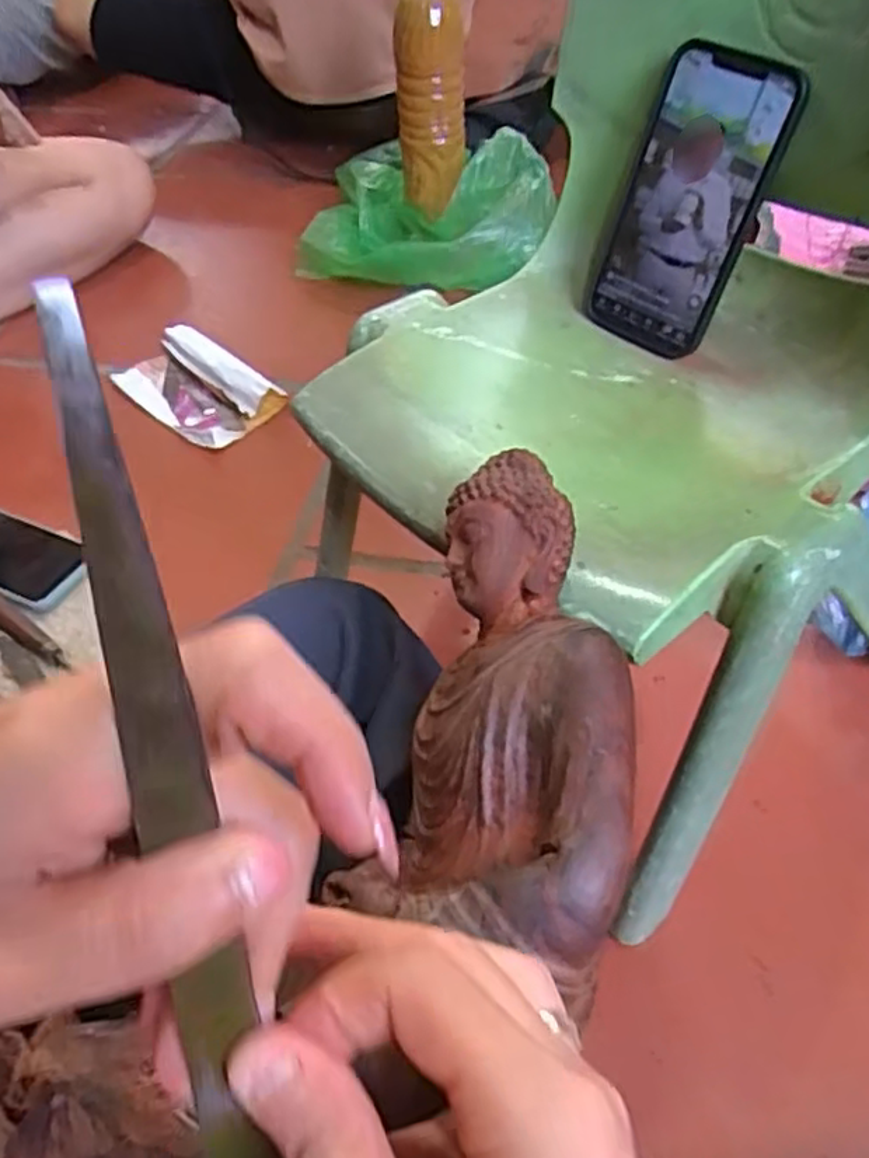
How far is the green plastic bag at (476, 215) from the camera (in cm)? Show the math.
Opposite edges: (311, 220), (553, 218)
Actual size across the line of sight ≈ 31.0 cm
Size in pixels = √((553 − 311)² + (220 − 218)²) = 242 px
Focal length ≈ 840 px
Distance = focal length × actual size / size in pixels = 840 × 31.0 / 242 = 107.6 cm
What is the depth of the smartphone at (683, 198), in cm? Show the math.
Opposite edges: (748, 52), (626, 341)
Actual size across the line of sight ≈ 18.8 cm
Size in pixels = √((748 − 626)² + (341 − 52)²) = 314 px
Distance = focal length × actual size / size in pixels = 840 × 18.8 / 314 = 50.3 cm
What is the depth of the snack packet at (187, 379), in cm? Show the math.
Opposite edges: (163, 331), (279, 412)
Actual size across the line of sight ≈ 15.6 cm
Size in pixels = √((279 − 163)² + (412 − 331)²) = 141 px
Distance = focal length × actual size / size in pixels = 840 × 15.6 / 141 = 92.9 cm
